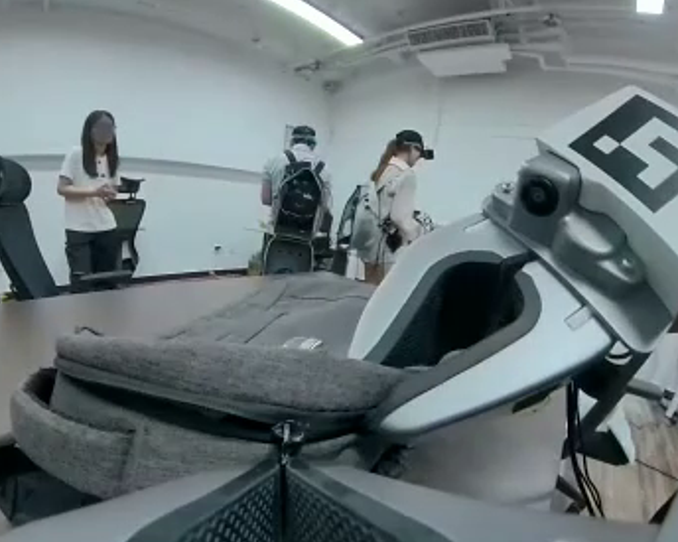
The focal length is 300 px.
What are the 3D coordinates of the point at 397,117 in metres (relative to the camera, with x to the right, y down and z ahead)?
(0.835, -2.100, 4.019)

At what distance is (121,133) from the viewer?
246.3cm

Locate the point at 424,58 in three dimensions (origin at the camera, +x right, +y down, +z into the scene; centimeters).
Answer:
(100.3, -232.5, 302.9)

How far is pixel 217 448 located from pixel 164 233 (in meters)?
3.622

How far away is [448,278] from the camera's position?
0.488 feet

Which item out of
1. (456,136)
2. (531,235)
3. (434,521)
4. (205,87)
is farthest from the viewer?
(456,136)

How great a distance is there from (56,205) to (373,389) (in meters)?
3.457

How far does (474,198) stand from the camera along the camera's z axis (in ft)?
11.478

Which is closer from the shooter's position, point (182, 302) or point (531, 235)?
point (531, 235)

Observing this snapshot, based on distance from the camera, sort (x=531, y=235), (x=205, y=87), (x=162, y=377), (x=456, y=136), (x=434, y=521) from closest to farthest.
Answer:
(x=434, y=521), (x=162, y=377), (x=531, y=235), (x=205, y=87), (x=456, y=136)

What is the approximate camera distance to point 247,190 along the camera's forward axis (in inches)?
151.62

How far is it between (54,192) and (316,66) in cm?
361.0

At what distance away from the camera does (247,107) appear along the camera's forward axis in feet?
11.619

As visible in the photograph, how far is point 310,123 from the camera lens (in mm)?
4408

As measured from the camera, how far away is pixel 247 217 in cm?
395.1

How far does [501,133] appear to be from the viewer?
3.297m

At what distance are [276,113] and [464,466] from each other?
446.7cm

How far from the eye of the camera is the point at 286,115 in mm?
4044

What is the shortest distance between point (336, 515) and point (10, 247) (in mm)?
1054

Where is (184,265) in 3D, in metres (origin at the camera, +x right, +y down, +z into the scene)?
(-1.893, -0.117, 3.365)

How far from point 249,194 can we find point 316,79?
2138 millimetres

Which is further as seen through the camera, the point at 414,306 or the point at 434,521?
the point at 414,306

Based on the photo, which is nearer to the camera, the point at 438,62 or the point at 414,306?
the point at 414,306
